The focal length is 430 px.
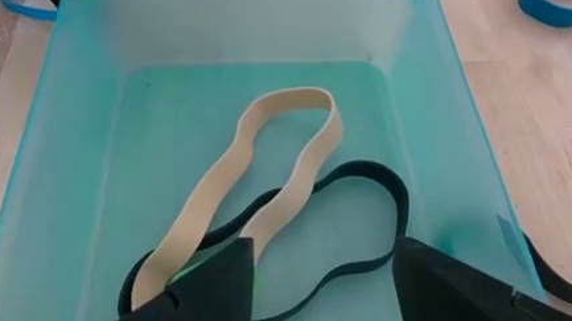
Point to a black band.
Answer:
[365,226]

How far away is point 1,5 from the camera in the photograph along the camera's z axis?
30.1cm

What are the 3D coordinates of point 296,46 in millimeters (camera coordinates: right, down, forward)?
(7, -70, 270)

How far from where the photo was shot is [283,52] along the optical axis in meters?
0.27

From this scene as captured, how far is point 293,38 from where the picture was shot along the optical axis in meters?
0.27

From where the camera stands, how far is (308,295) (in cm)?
19.8

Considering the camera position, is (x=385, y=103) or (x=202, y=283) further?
(x=385, y=103)

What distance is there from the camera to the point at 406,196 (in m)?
0.22

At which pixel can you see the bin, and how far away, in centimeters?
(41, 151), 17.3 centimeters

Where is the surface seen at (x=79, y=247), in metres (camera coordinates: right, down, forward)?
(-0.101, 0.043, 0.205)

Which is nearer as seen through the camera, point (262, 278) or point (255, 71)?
point (262, 278)

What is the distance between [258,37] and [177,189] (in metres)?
0.10

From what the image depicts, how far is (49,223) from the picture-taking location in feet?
0.59

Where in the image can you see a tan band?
[239, 185]

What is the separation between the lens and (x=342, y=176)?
233 mm

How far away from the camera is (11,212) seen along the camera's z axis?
0.492 feet

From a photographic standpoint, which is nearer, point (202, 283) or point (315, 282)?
point (202, 283)

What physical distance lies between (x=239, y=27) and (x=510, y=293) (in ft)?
0.72

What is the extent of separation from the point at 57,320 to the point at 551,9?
355 mm

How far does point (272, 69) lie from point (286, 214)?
105 millimetres
